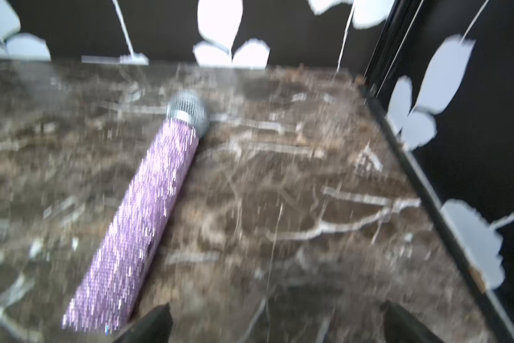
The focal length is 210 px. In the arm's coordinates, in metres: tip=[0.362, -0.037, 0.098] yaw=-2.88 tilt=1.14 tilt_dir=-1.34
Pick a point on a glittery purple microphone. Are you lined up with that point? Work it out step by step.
Glittery purple microphone: pixel (101, 305)
Where the gripper would land if lowered straight down: (265, 340)
Offset right in the image ≈ -0.111 m
Offset up in the image ≈ 0.012 m
Image right, in the arm's axes = (cos(yaw), sin(yaw)) = (cos(-2.88), sin(-2.88)) = (-0.966, -0.259)
Image up, in the arm's axes = (-sin(yaw), cos(yaw)) = (0.259, -0.966)
Move = offset right × image right + offset up × image up = -0.111 × (-0.966, -0.259) + 0.012 × (0.259, -0.966) = (0.110, 0.017) m
Goal = tip + move = (0.362, -0.037) + (0.110, 0.017) = (0.472, -0.020) m
Distance to move = √(0.110² + 0.017²) = 0.111 m
Lined up (within 0.02 m)? 0.111 ≥ 0.02, so no
